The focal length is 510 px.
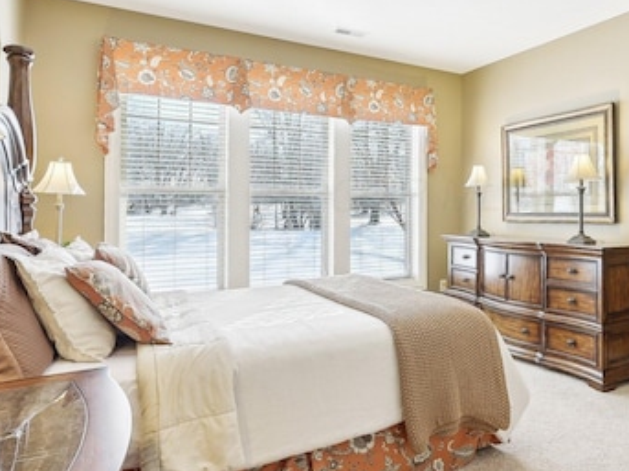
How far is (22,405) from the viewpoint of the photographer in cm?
132

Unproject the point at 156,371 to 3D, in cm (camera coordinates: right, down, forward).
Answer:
(-48, 43, 182)

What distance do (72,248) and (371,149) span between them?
2.88 m

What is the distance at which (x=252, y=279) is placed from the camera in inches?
182

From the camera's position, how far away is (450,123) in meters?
5.29

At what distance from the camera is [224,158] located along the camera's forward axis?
14.7 feet

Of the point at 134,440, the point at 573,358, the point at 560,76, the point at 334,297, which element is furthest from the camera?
the point at 560,76

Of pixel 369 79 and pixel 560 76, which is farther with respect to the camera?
pixel 369 79

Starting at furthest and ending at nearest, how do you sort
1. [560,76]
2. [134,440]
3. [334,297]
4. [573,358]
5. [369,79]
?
[369,79] → [560,76] → [573,358] → [334,297] → [134,440]

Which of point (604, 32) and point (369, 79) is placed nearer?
point (604, 32)

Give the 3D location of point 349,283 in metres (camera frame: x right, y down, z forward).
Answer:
(0.23, 0.28, 3.15)

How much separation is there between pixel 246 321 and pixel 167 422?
697 millimetres

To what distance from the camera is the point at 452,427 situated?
214cm

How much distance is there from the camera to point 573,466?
7.51 ft

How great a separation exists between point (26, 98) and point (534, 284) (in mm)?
3408

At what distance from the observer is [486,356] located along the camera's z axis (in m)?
2.27

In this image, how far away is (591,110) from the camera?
3675 mm

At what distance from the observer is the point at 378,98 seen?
15.9 feet

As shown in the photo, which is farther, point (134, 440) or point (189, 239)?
point (189, 239)

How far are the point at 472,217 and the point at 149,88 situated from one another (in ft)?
10.6

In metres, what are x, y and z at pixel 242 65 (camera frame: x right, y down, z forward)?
(-0.56, -1.42, 4.33)

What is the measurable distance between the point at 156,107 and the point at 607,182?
3.57 meters

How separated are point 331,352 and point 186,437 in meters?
0.56
